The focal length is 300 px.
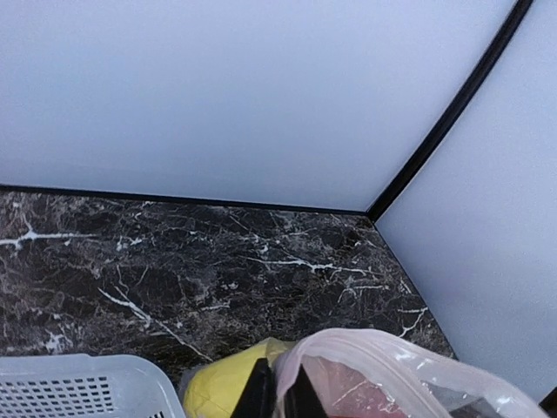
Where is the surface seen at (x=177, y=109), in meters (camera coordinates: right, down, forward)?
(-0.142, -0.152, 0.417)

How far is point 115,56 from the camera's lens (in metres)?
0.32

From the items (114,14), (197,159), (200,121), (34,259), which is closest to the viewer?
(114,14)

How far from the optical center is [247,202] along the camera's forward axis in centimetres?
62.0

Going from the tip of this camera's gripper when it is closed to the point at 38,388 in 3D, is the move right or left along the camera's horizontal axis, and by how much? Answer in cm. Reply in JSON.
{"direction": "left", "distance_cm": 19.5}

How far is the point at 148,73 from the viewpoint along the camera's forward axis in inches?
14.13

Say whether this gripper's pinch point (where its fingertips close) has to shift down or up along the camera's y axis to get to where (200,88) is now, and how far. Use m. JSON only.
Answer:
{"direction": "up", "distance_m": 0.233}

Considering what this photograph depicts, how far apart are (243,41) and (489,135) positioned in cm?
58.7

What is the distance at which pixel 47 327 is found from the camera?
25.8cm

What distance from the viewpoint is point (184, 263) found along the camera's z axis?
421 mm

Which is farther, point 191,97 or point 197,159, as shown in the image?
point 197,159

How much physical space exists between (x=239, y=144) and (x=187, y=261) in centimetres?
21.8

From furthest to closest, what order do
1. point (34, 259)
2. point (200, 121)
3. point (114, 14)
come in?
point (200, 121)
point (34, 259)
point (114, 14)

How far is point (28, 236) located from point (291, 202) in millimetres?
524

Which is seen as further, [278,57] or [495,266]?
[495,266]

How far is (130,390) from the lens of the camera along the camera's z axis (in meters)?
0.21

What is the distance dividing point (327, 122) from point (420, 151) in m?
0.32

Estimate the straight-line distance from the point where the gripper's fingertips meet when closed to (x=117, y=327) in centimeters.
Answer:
29.6

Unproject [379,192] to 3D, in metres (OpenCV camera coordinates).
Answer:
(0.295, -0.048, 0.785)

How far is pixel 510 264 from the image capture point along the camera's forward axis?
0.51 meters

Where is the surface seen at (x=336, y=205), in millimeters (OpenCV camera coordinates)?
(165, -14, 748)

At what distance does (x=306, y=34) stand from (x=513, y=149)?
1.710 feet

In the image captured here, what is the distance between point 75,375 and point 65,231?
251 millimetres

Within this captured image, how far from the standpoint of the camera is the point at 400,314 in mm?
547

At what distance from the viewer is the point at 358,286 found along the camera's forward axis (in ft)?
1.82

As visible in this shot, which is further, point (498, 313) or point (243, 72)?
point (498, 313)

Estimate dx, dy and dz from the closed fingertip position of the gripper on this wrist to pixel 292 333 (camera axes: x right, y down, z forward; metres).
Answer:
(0.029, 0.127, 0.320)
